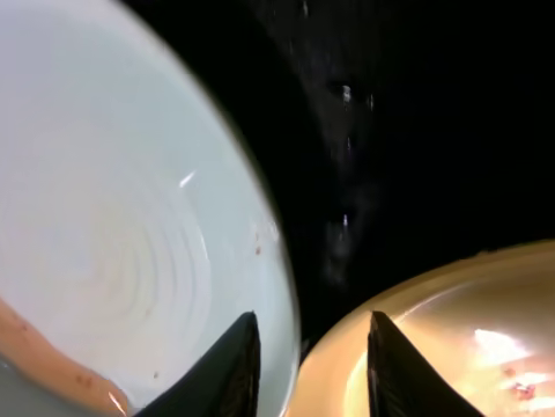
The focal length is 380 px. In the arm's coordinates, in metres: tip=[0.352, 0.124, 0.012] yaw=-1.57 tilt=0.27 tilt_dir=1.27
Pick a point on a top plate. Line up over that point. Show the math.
Top plate: at (108, 216)
Going straight down, the gripper lands at: (324, 302)
Error right in the picture ~ -0.074 m
Error up in the picture ~ 0.019 m
Picture right, in the arm's axes = (cos(yaw), sin(yaw)) = (cos(-1.57), sin(-1.57)) = (0.001, -1.000)
Picture up, in the arm's axes = (-sin(yaw), cos(yaw)) = (1.000, 0.001)
Move = error right * picture right + error up * picture up = -0.074 * (0.001, -1.000) + 0.019 * (1.000, 0.001) = (0.019, 0.074) m
Goal = tip + move = (0.352, 0.124) + (0.019, 0.074) = (0.371, 0.198) m
Length of the move = sqrt(0.019**2 + 0.074**2) = 0.076 m
Already lined up (within 0.02 m)? 0.076 >= 0.02, so no
